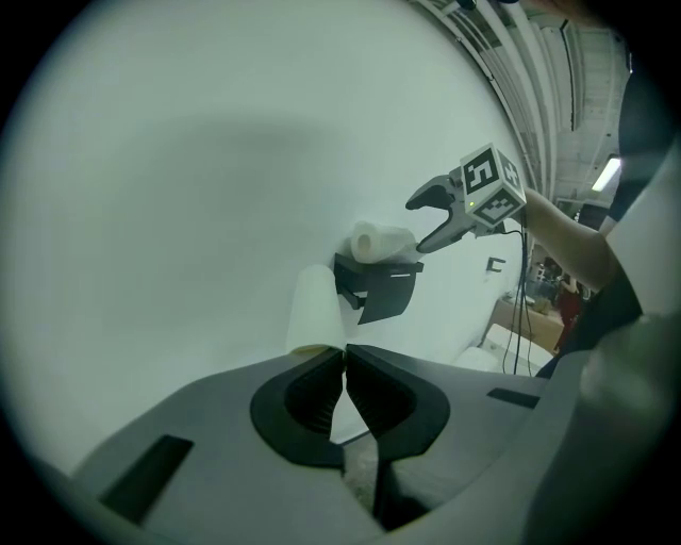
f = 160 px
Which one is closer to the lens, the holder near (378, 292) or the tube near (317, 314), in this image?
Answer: I'd say the tube.
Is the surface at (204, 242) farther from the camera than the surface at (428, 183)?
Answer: No.
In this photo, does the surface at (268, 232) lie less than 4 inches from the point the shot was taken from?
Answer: No.
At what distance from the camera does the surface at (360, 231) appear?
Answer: Around 12.2 inches.
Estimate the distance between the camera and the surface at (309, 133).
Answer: Roughly 9.3 inches from the viewpoint.
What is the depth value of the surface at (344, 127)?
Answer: It's roughly 10.1 inches from the lens.
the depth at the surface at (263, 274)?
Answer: Looks like 10.7 inches.
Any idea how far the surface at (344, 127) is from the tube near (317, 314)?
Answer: roughly 13.8 inches
